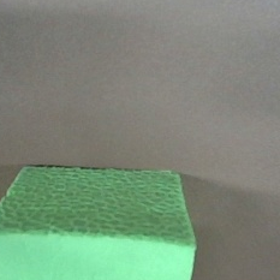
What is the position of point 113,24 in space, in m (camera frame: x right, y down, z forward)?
(-0.009, -0.041, 0.162)

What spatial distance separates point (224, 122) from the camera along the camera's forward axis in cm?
17.3

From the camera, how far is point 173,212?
0.141 meters

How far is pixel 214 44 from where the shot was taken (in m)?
0.163

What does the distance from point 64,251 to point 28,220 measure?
0.56 inches

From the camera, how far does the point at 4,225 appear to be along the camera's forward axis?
0.401ft

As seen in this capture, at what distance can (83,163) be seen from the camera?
0.182m

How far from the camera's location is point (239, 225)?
7.41 inches

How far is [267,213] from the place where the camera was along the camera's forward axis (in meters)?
0.186

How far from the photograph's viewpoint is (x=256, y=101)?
0.557 feet

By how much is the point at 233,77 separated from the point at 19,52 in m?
0.078

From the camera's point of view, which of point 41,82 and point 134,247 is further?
point 41,82

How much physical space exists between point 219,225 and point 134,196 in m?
0.053

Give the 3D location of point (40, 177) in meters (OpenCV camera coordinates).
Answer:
(-0.035, 0.013, 0.164)

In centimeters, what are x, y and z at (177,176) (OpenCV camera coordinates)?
(1.4, 1.4, 18.0)

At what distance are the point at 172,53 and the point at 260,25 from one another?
3.1 centimetres

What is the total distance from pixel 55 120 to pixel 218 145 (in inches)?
2.44

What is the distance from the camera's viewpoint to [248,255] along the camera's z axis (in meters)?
0.193
